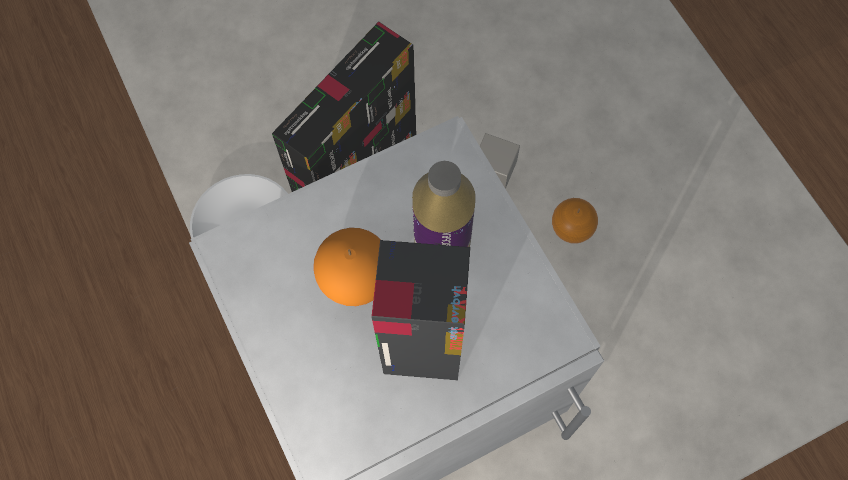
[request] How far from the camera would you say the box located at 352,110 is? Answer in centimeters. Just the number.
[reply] 99.7
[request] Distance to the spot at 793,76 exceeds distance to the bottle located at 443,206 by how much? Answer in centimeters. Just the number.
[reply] 152.3
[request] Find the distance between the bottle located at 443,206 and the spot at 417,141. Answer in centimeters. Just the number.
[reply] 19.0
